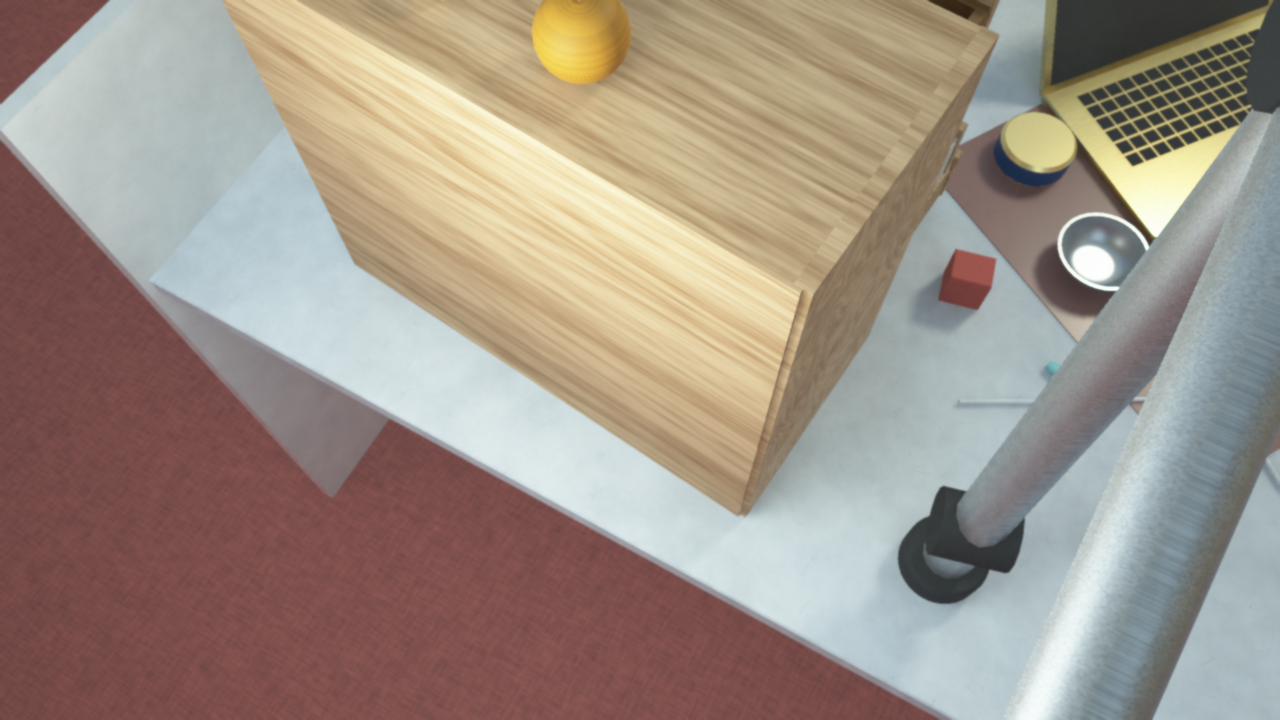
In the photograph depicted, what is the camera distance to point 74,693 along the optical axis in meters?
1.628

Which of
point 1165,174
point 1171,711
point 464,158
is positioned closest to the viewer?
point 464,158

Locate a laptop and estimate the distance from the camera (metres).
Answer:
(1149, 91), 1.193 metres

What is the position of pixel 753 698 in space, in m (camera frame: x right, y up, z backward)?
(0.182, -0.544, -1.619)

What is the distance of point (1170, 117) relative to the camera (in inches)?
46.32

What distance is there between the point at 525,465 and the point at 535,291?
0.235 meters

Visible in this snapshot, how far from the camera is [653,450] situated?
3.228 feet

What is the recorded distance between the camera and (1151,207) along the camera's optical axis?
1.123 m

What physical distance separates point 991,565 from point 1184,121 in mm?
656

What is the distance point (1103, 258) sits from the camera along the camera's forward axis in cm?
110.4

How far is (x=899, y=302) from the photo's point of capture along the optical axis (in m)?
1.088

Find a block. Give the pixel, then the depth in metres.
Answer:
[967,279], 1.042 metres

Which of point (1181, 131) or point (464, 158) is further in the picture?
point (1181, 131)

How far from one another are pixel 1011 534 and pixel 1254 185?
0.486 meters

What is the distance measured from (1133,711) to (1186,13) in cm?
110.2

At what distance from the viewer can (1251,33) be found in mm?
1232

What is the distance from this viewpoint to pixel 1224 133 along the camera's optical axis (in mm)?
1167

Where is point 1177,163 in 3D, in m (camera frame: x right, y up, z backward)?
(0.613, 0.224, -1.149)

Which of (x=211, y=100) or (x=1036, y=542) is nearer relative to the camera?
(x=1036, y=542)
